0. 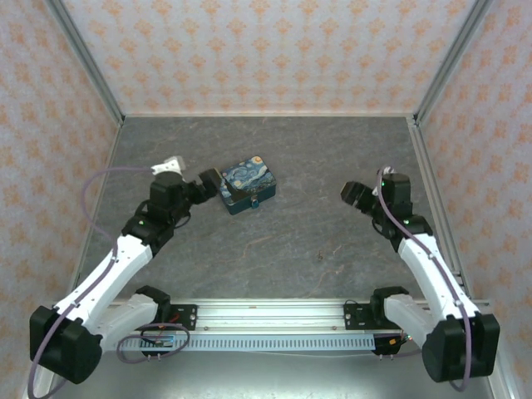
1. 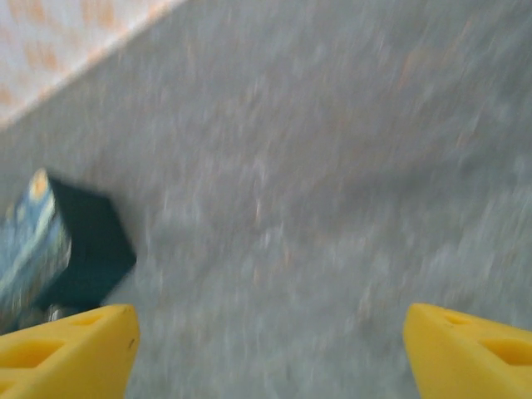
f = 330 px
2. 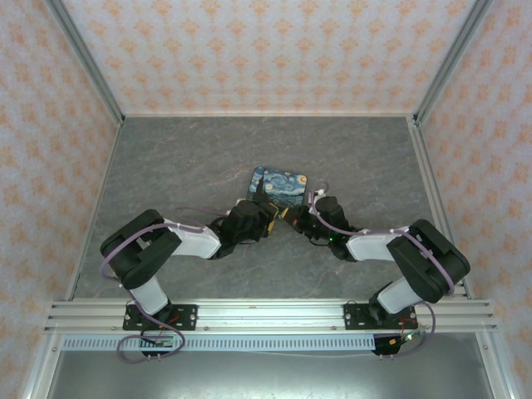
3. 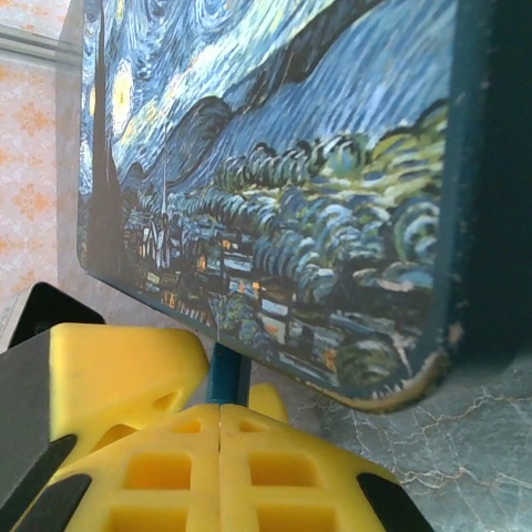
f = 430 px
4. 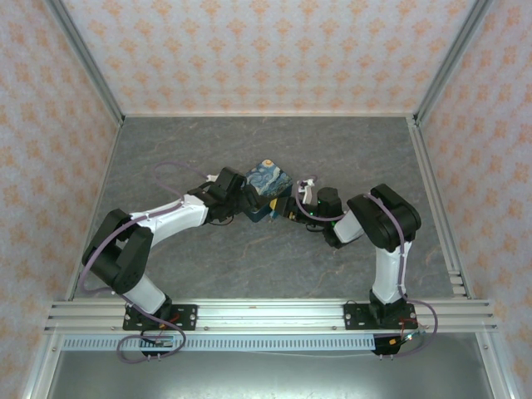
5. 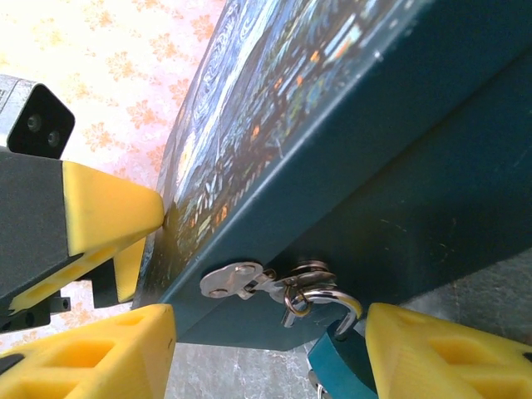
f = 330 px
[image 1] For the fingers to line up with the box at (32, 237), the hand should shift nine inches to the left.
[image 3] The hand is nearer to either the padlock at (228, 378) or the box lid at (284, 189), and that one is the padlock.
